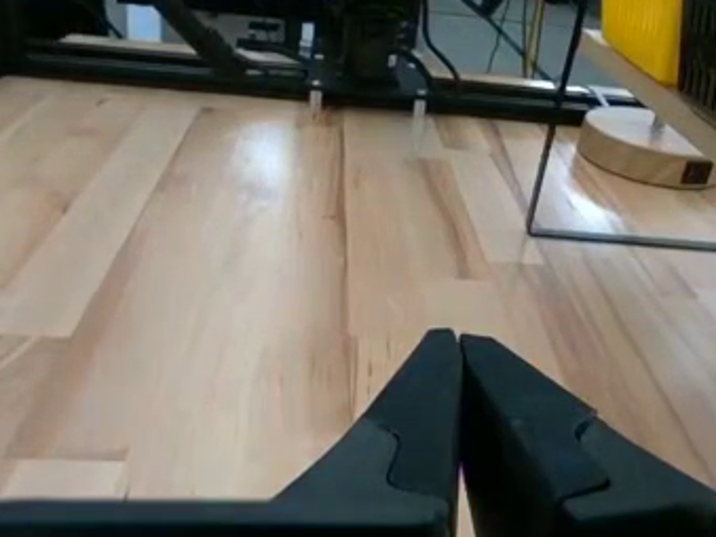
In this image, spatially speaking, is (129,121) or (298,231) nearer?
(298,231)

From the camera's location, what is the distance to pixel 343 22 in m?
0.687

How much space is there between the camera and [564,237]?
502 mm

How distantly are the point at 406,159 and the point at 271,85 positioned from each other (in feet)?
0.632

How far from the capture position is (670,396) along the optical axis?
1.168ft

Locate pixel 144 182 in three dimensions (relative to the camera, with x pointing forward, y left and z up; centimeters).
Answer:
(51.4, 15.6, 6.3)

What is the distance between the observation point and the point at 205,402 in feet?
1.057

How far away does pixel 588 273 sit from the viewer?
0.459m

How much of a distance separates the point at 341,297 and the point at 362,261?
0.046 meters

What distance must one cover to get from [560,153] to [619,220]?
0.474ft

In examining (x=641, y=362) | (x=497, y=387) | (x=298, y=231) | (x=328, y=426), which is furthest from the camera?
(x=298, y=231)

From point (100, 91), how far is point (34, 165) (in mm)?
180

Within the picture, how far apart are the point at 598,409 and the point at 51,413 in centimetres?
25.6

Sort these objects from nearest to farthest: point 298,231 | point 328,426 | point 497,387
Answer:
point 497,387 < point 328,426 < point 298,231

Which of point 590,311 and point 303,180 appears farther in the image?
point 303,180

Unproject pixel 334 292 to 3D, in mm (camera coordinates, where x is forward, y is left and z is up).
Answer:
(409, 13, -14)

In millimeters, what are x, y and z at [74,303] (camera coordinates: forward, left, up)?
(377, 150, -18)

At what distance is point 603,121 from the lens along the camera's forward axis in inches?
25.80

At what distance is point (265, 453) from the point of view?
11.78 inches

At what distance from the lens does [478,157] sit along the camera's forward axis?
0.623 m

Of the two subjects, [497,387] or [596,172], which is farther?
[596,172]

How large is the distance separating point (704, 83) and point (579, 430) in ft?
0.787

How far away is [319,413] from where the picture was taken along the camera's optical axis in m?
0.322
